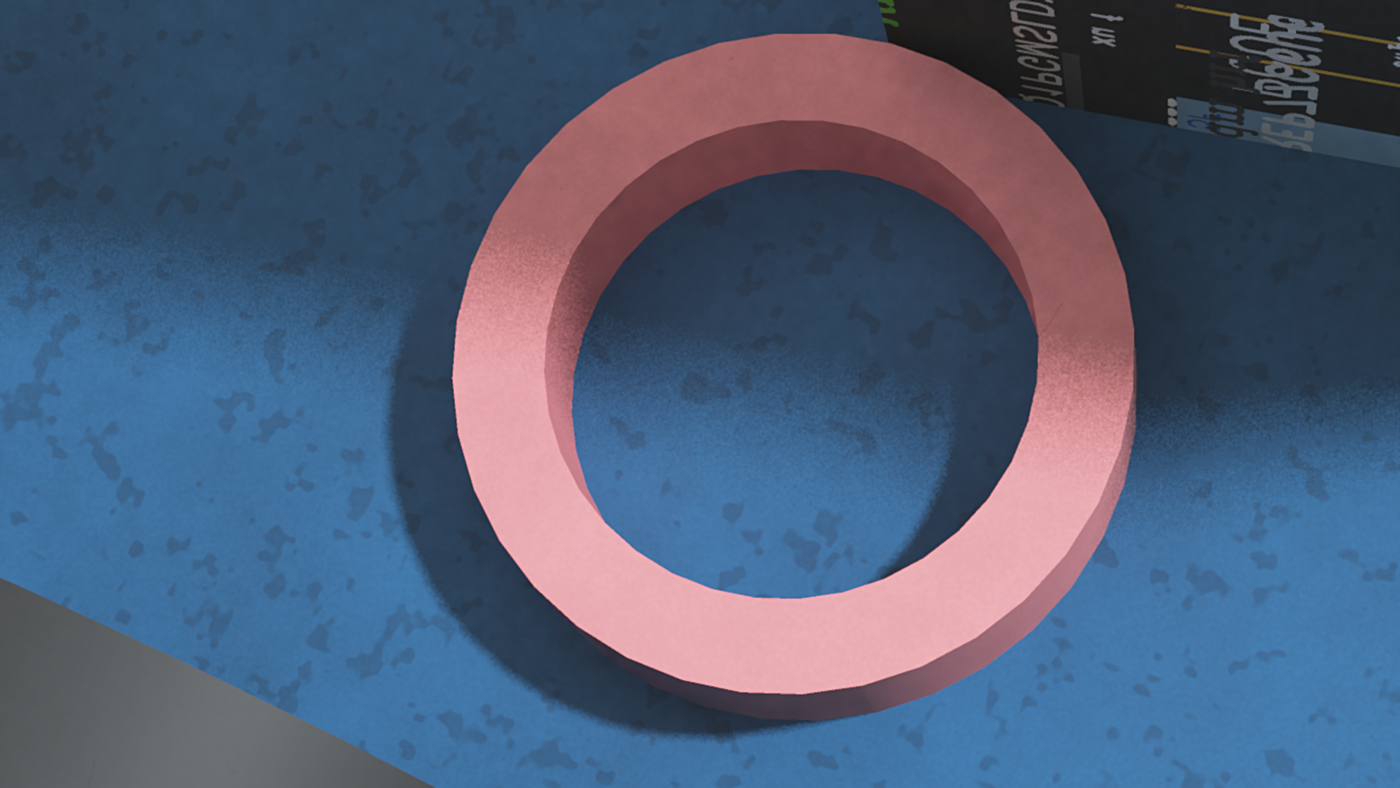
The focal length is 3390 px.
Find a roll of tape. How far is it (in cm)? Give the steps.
Pixel: (702, 151)
Edge pixels: (593, 104), (1012, 645)
Apparent span = sqrt((1012 - 593)^2 + (645 - 104)^2) = 684 px
Real span: about 10.7 cm
Depth = focal length * real span / apparent span = 3390 * 10.7 / 684 = 53.0 cm
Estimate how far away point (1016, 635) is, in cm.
52.0
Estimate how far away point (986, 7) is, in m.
0.51
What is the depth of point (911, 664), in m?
0.50
